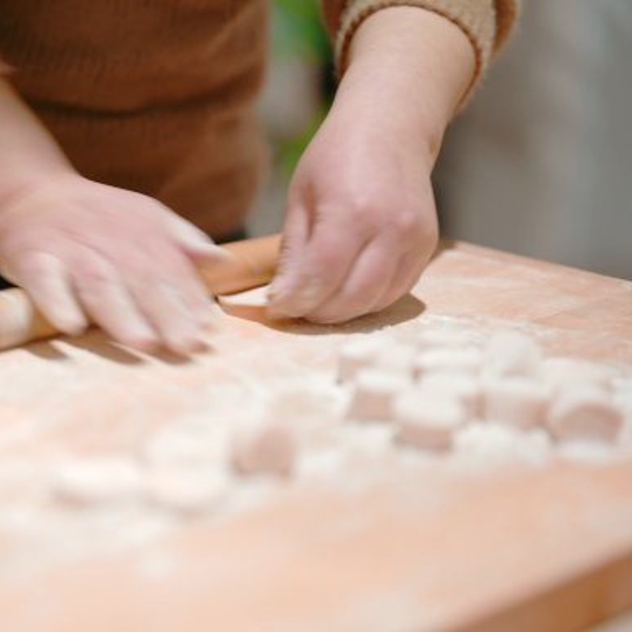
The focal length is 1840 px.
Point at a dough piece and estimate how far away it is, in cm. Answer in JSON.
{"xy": [99, 480], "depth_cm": 108.3}
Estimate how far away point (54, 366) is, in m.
1.275
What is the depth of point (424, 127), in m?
1.465
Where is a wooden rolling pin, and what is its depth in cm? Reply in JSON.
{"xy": [28, 324], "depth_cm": 130.4}
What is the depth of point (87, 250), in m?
1.321
